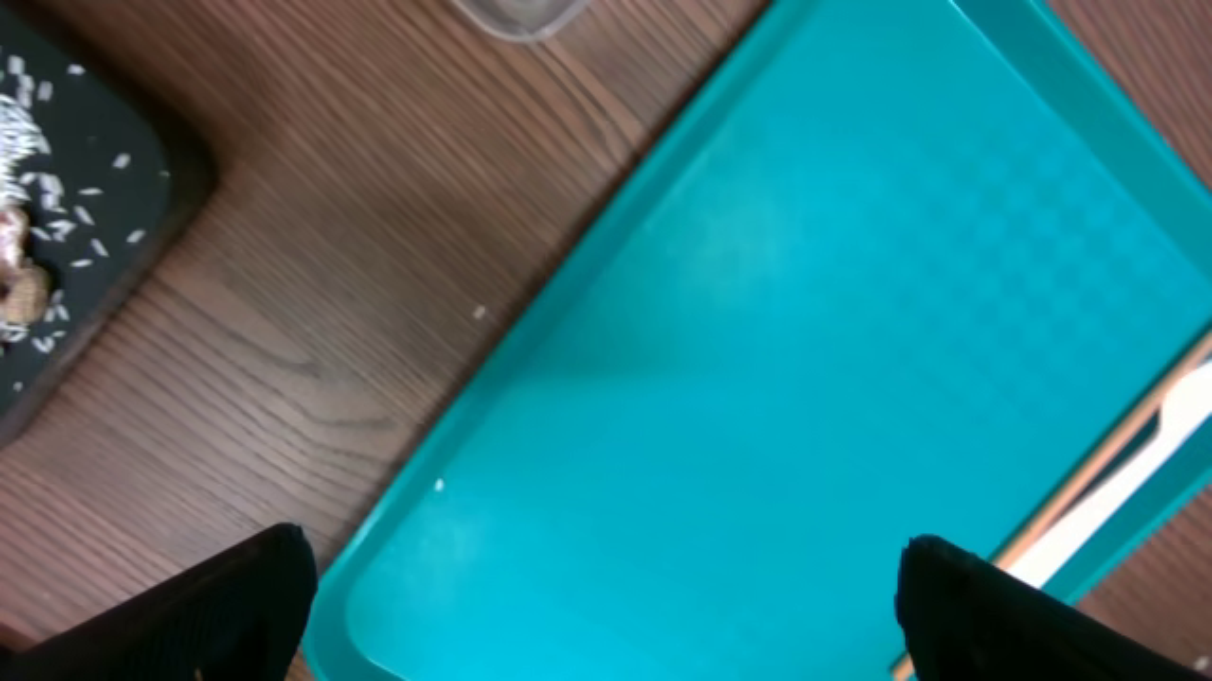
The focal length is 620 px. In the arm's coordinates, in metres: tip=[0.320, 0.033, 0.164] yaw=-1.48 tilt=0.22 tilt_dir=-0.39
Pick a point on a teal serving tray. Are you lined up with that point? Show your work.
Teal serving tray: pixel (877, 296)
Going straight down, the gripper lands at: (565, 320)
Gap right in the image ≈ 0.134 m
Gap up in the image ≈ 0.010 m
Image right, in the arm's axes = (cos(yaw), sin(yaw)) = (cos(-1.48), sin(-1.48)) = (0.091, -0.996)
Image up, in the arm's axes = (-sin(yaw), cos(yaw)) = (0.996, 0.091)
Move = gap right * image right + gap up * image up = 0.134 * (0.091, -0.996) + 0.010 * (0.996, 0.091) = (0.022, -0.133) m
Goal = tip + move = (0.320, 0.033) + (0.022, -0.133) = (0.342, -0.100) m
Length of the move = sqrt(0.022^2 + (-0.133)^2) = 0.135 m
Lined up (within 0.02 m)? 0.135 >= 0.02, so no
